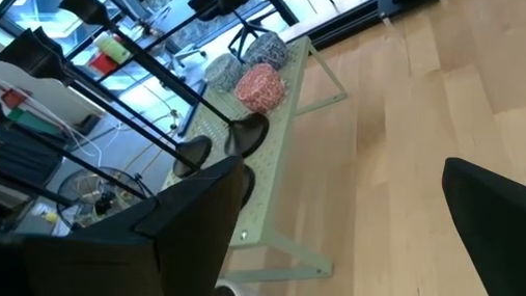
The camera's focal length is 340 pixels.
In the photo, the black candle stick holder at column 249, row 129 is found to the left of the gripper.
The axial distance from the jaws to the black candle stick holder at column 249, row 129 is 29.0 cm.
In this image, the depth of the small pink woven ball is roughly 41.9 cm.
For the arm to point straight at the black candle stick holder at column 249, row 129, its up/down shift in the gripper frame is 10.7 cm down.
